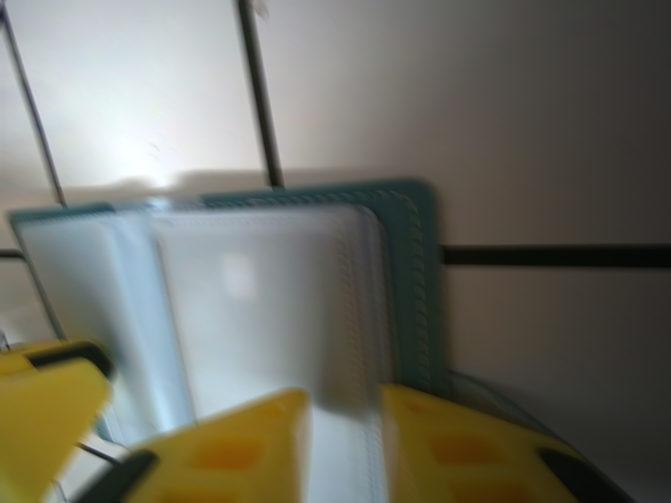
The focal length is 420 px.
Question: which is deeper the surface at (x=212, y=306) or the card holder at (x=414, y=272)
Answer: surface at (x=212, y=306)

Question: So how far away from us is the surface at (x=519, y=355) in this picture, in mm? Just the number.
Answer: 80

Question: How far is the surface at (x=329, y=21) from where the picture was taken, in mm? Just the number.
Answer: 80

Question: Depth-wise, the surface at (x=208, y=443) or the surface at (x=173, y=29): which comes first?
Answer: surface at (x=208, y=443)

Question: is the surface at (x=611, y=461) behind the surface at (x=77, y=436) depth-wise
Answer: no

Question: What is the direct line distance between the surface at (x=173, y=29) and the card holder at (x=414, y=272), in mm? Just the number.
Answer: 83

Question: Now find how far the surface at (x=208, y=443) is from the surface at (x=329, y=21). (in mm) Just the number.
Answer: 81

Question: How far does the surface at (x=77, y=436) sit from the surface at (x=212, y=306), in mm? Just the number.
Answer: 61

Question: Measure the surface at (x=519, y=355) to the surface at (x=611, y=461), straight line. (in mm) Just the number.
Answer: 25

